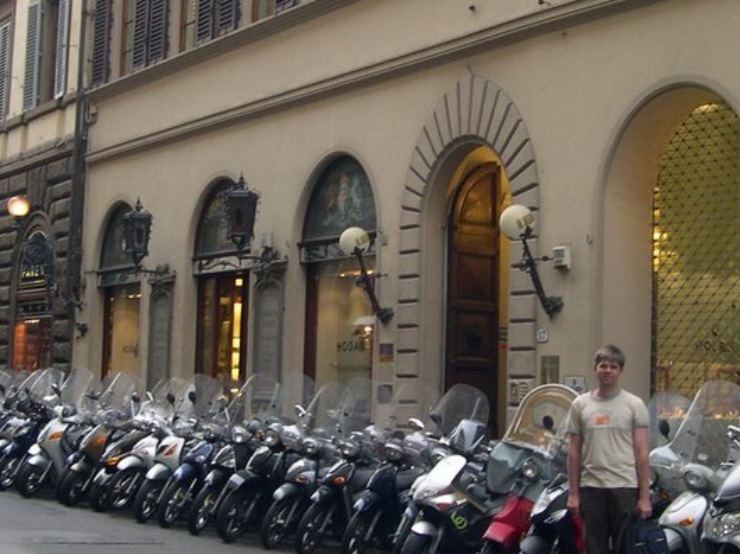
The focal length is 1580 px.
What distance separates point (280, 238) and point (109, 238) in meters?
6.47

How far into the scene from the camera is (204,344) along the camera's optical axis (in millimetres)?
23104

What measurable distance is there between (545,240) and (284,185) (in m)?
5.80

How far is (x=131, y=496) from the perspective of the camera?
1621 cm

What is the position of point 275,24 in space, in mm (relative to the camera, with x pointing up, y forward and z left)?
(3396, 21132, 1272)

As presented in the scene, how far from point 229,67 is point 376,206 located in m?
4.86

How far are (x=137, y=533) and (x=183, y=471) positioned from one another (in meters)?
0.78

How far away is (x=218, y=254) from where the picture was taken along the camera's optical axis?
2265 cm

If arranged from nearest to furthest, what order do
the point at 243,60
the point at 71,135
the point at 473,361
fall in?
the point at 473,361 → the point at 243,60 → the point at 71,135

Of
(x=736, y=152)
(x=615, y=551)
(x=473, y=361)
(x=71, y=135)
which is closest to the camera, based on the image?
(x=615, y=551)

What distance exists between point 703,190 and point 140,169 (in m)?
12.6

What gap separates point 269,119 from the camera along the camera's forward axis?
70.6 ft

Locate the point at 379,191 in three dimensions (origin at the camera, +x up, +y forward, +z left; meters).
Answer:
(1.02, 18.81, -0.12)

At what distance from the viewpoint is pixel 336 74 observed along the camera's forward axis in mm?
19794

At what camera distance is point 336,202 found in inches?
790

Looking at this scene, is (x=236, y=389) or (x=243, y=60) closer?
(x=236, y=389)

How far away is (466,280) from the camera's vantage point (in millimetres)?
18134

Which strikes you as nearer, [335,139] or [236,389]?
[236,389]

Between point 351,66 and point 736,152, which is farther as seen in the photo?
point 351,66

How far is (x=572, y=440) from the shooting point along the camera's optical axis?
376 inches

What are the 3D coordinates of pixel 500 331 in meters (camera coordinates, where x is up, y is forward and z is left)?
(-0.63, 18.27, -1.51)

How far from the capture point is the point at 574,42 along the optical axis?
1577cm

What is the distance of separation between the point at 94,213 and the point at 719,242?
1460 cm
